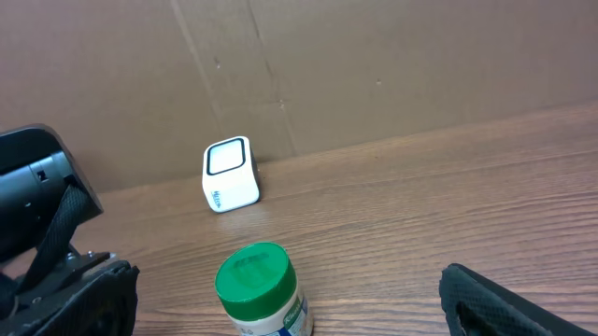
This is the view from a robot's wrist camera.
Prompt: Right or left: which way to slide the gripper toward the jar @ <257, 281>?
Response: left

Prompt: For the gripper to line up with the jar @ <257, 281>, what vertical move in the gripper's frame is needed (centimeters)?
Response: down: 11.3 centimeters

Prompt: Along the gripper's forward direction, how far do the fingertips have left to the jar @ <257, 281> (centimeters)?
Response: 11.0 centimeters

